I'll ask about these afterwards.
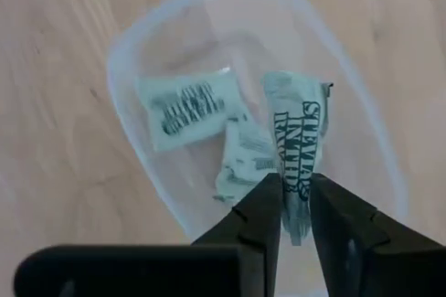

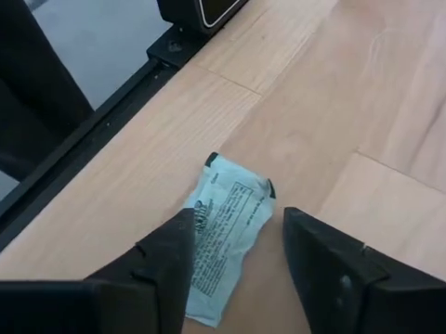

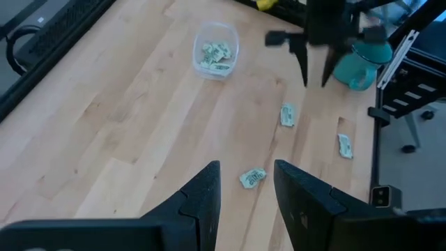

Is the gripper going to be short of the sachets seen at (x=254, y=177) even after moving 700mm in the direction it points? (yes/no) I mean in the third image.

no

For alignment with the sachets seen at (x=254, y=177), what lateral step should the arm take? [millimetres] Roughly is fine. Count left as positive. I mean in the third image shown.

-45

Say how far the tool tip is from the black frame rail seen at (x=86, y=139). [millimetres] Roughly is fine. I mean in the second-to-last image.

67

